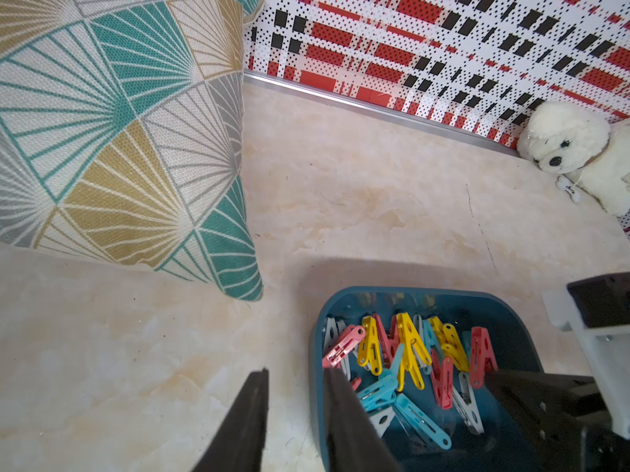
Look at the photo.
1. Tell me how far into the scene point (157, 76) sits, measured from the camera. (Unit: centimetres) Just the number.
18.4
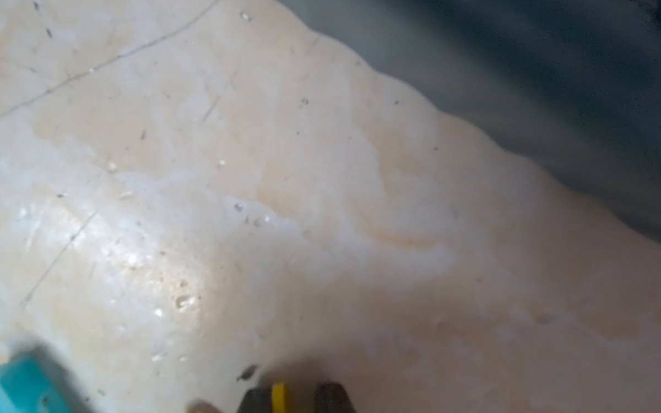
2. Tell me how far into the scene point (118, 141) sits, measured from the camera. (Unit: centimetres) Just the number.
8.6
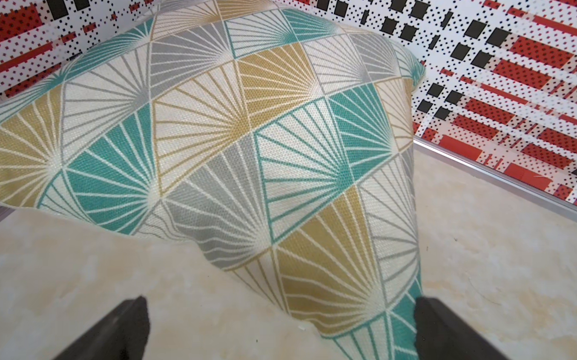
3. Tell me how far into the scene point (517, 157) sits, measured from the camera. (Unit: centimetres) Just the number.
50.4
